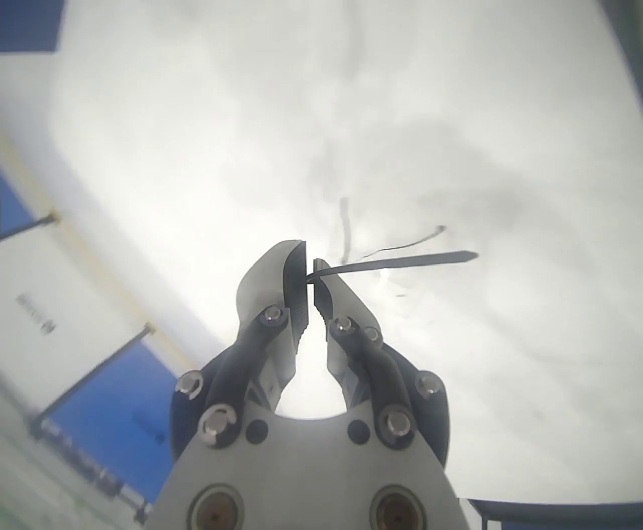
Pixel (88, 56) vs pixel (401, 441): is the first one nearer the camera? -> No.
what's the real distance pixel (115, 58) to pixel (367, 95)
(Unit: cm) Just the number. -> 30.4
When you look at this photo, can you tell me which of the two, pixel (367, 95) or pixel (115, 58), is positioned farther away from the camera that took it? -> pixel (115, 58)
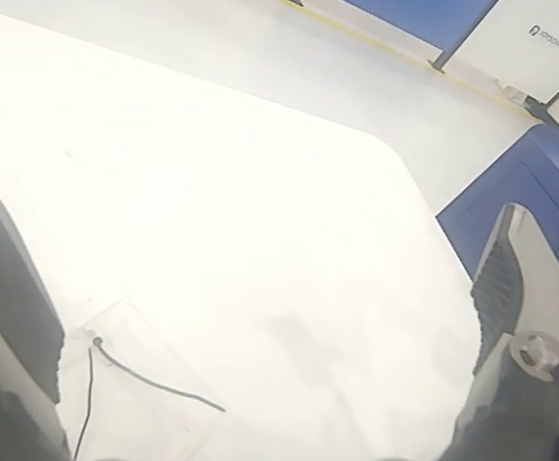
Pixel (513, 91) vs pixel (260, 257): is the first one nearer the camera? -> No.
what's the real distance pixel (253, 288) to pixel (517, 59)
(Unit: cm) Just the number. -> 442.7
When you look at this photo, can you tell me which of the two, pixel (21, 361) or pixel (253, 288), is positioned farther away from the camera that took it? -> pixel (253, 288)
